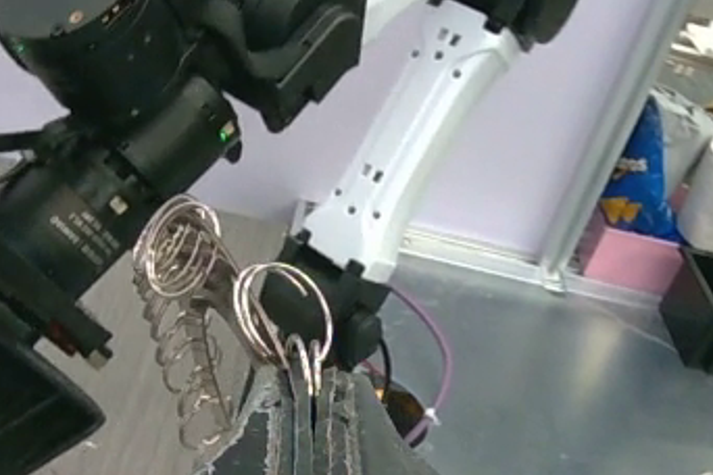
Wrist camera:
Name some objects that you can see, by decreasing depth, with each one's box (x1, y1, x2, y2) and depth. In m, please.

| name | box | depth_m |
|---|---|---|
| pink box | [580, 210, 682, 298] | 0.902 |
| blue plastic bag | [598, 98, 682, 242] | 0.865 |

